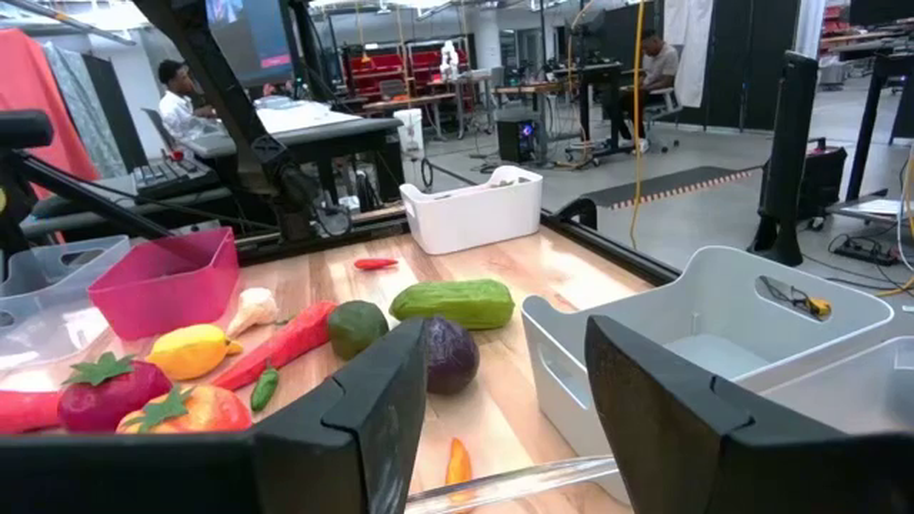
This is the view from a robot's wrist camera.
If the dark green vegetable at column 267, row 380 stays put and the cucumber at column 471, row 301 is nudged sideways toward it, is the cucumber at column 471, row 301 nudged left or right?

left

Which way, left or right, would the cucumber at column 471, row 301 travel in the picture if someone kicked it straight away from the dark green vegetable at column 267, row 380?

right

